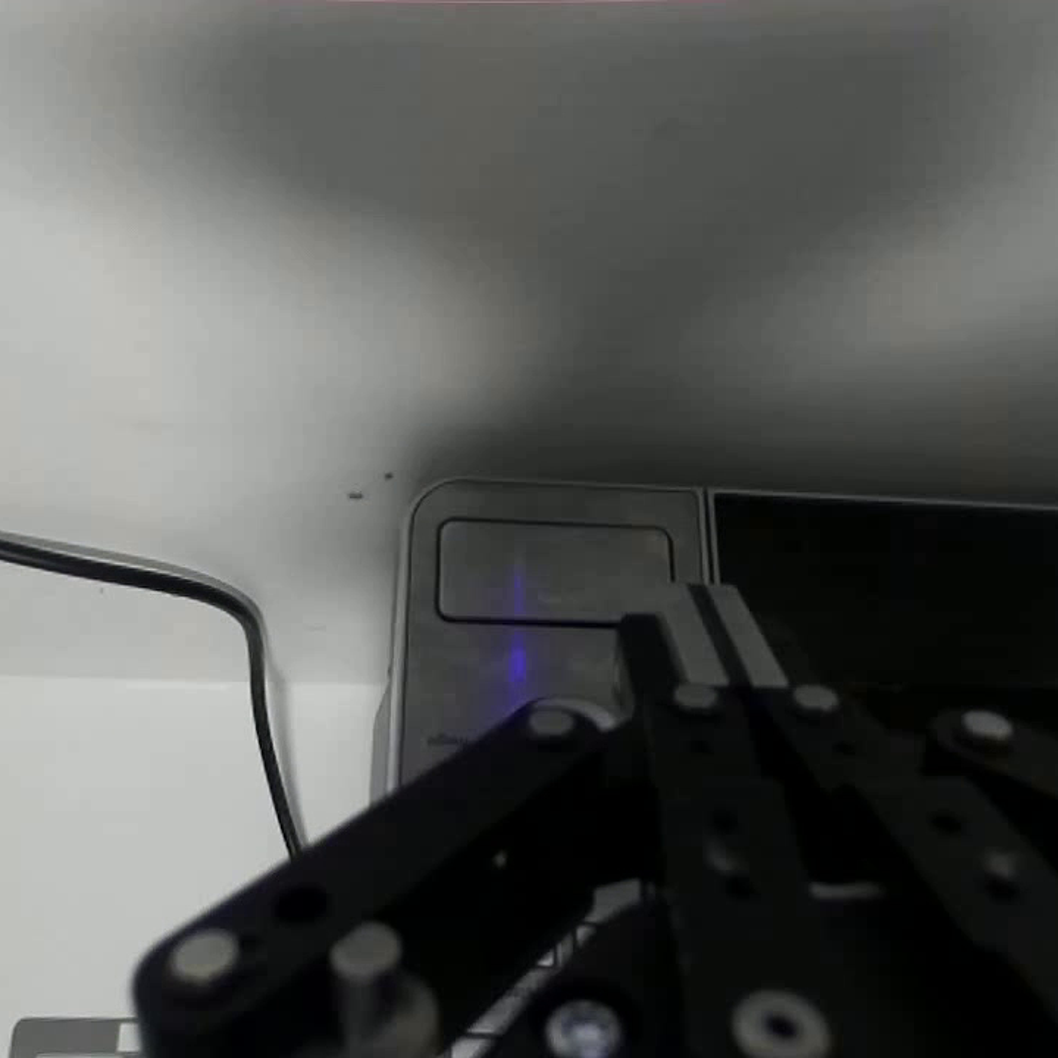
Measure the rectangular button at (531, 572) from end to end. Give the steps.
Actual size ≈ 6.0 cm
Edges: (438, 569), (671, 577)
Size in the image = √((671 − 438)² + (577 − 569)²) = 233 px
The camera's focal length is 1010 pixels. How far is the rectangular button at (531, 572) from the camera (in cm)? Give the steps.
Depth = focal length × actual size / size in the image = 1010 × 6.0 / 233 = 26.0 cm
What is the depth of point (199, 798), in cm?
52.5
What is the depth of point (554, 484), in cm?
26.4
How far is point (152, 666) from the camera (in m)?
0.51
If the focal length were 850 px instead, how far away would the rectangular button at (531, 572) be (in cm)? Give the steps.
Depth = focal length × actual size / size in the image = 850 × 6.0 / 233 = 21.9 cm
